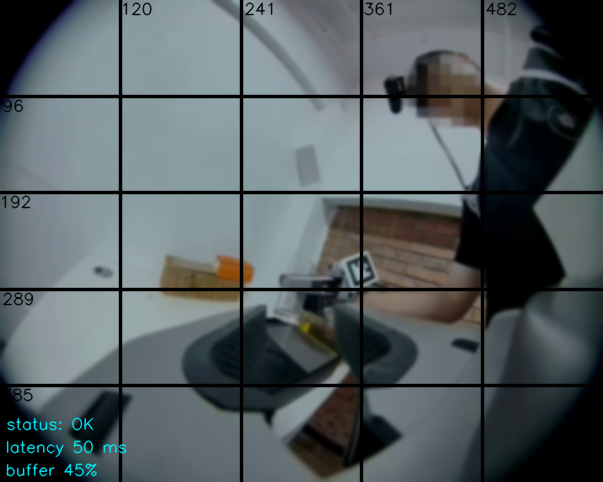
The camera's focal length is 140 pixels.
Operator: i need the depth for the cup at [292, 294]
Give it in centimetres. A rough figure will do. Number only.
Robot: 28
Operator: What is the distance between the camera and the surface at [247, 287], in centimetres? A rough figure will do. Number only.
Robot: 70
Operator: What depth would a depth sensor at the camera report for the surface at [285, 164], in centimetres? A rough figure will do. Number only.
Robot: 74
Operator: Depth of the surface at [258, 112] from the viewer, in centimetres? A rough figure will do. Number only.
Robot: 55
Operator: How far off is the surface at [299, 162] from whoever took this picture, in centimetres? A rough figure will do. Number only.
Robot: 78
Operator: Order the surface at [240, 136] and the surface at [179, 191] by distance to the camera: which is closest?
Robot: surface at [179, 191]
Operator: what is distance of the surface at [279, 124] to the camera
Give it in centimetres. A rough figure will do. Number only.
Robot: 65
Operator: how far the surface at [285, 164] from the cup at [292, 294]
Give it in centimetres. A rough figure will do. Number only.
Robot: 71
